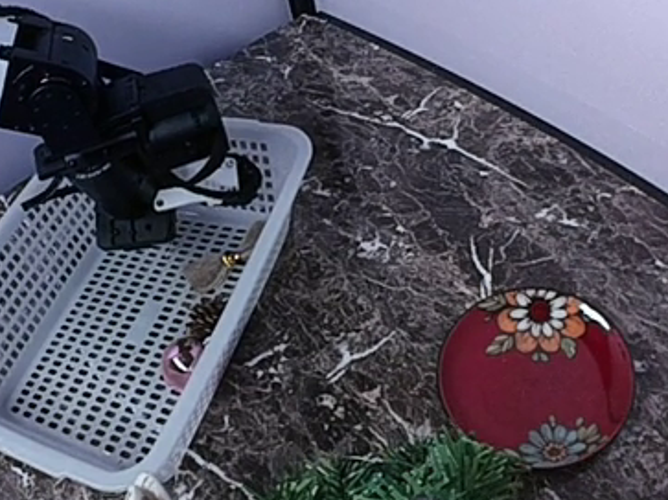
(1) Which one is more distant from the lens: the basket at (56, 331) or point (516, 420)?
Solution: The basket at (56, 331)
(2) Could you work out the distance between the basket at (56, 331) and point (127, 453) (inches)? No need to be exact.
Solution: Roughly 6 inches
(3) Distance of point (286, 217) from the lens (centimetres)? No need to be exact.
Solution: Roughly 49 centimetres
